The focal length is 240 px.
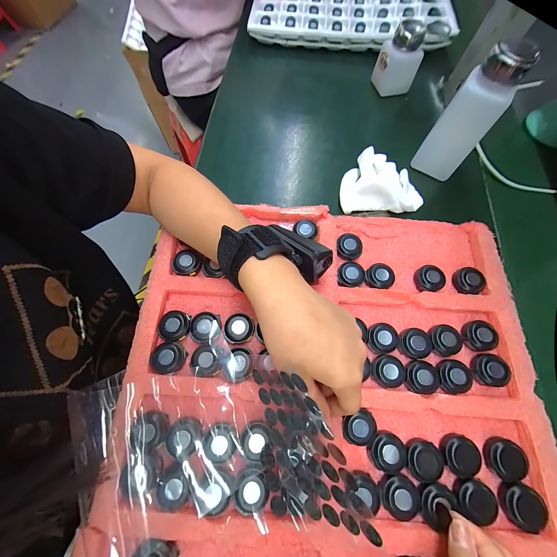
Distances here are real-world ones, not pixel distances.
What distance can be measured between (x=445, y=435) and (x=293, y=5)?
28.26 inches

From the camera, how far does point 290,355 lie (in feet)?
0.499

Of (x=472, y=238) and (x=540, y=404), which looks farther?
(x=472, y=238)

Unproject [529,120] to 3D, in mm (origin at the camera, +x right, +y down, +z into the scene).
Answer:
(393, -247, 372)

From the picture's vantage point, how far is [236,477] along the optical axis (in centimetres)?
19.4

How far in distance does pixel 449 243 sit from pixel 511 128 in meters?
0.281

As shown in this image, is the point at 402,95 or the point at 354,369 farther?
the point at 402,95

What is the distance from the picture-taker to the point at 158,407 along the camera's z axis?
0.212 metres

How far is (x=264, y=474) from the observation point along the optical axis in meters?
0.193

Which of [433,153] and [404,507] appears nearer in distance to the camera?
[404,507]

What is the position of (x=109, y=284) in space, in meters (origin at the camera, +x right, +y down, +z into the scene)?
(-0.175, 0.006, 0.246)

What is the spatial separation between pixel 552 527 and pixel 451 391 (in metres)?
0.107

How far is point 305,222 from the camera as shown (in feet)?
0.909

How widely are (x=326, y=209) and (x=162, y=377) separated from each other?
24.7 centimetres

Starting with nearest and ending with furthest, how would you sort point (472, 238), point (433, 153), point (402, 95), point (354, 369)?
1. point (354, 369)
2. point (472, 238)
3. point (433, 153)
4. point (402, 95)

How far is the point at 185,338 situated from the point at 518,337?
12.96 inches

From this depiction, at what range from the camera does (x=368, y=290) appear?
0.251m

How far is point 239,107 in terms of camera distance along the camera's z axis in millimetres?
645

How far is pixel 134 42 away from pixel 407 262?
4.534 ft

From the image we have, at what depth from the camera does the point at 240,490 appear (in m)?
0.189

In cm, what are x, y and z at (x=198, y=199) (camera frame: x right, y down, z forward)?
(-7.3, -7.2, 21.8)

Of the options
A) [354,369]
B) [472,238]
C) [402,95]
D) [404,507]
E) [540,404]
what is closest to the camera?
[354,369]

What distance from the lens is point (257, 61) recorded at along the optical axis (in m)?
0.486
